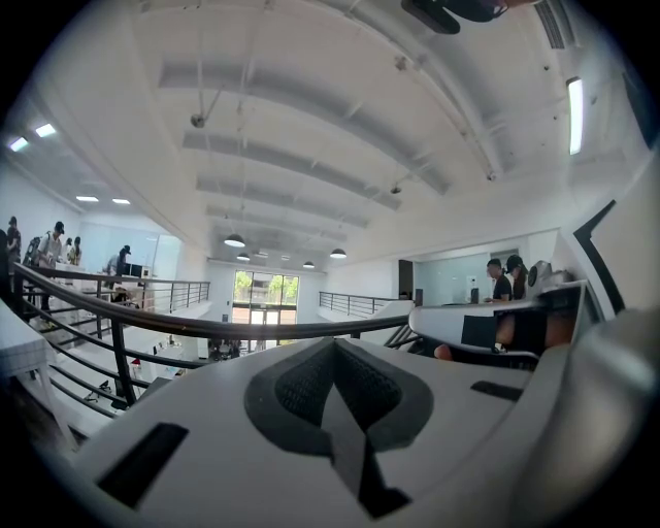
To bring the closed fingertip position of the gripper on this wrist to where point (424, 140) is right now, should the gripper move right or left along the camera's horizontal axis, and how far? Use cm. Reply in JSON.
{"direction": "right", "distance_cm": 153.9}

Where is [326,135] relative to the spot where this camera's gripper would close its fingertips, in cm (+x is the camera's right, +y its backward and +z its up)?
(-9.0, -215.2, 219.1)

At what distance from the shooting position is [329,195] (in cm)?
404.1

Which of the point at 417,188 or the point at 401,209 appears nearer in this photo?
the point at 417,188

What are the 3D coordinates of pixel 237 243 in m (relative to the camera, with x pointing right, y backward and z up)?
(-2.287, -3.470, 0.385)

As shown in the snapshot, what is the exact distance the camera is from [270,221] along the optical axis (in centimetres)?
509.0

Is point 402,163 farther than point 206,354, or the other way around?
point 206,354

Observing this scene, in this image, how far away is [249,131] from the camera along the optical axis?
6.814 ft

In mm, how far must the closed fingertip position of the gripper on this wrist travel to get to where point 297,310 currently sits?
6920

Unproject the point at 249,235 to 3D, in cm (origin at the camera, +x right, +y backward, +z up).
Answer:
(-323.6, -568.9, 94.6)

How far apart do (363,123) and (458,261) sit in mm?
4772

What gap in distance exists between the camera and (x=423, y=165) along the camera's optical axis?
2.48 metres

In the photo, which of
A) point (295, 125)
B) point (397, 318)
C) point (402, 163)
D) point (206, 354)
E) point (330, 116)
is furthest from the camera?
point (206, 354)

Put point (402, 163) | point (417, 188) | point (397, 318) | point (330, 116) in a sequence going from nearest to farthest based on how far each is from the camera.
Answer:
point (397, 318)
point (330, 116)
point (402, 163)
point (417, 188)

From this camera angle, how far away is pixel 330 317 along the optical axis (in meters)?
6.35

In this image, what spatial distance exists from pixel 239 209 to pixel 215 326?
4812 mm

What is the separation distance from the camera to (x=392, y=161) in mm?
2358

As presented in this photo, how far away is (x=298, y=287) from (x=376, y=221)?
4227mm

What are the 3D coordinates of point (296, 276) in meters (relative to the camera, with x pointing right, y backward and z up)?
(-1.533, -6.757, -0.767)

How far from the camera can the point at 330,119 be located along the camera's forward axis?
67.51 inches

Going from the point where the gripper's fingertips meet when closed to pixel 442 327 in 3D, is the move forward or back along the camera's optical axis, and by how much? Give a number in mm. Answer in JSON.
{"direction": "back", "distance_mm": 19}

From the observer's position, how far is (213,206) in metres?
4.15

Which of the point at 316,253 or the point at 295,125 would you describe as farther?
the point at 316,253

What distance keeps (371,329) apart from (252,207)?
479.2 centimetres

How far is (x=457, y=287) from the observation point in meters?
4.08

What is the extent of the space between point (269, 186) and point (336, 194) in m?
1.78

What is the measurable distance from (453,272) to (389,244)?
7.743 ft
